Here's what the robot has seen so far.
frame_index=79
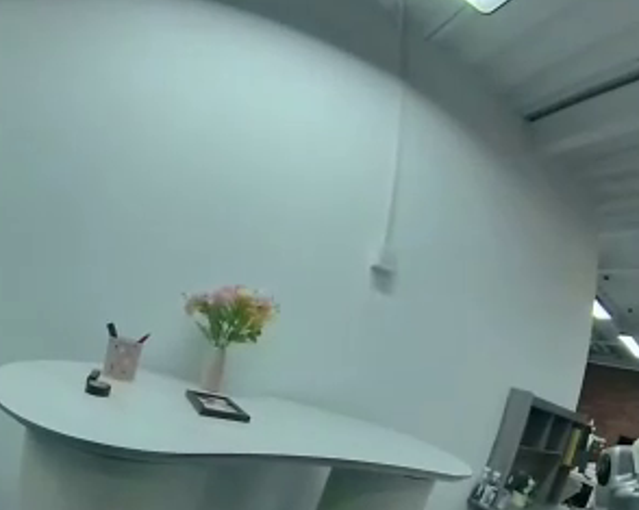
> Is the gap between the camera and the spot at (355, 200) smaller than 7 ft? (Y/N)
Y
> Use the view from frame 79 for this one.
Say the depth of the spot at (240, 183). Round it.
4 ft
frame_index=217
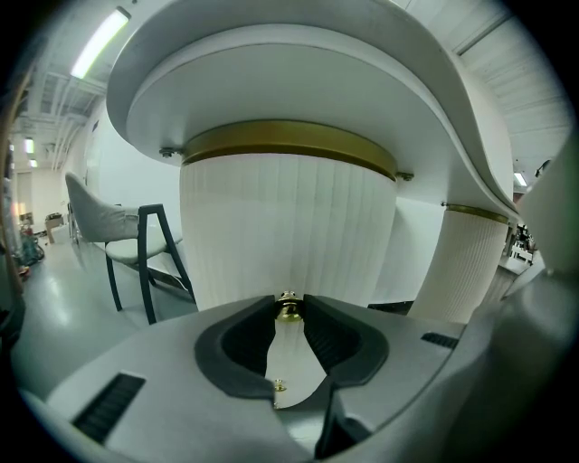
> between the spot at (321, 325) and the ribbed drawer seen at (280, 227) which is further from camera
the ribbed drawer seen at (280, 227)
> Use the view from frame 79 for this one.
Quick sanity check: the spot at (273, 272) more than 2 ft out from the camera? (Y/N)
Y
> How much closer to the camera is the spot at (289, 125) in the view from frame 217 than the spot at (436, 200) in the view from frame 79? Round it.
5 ft
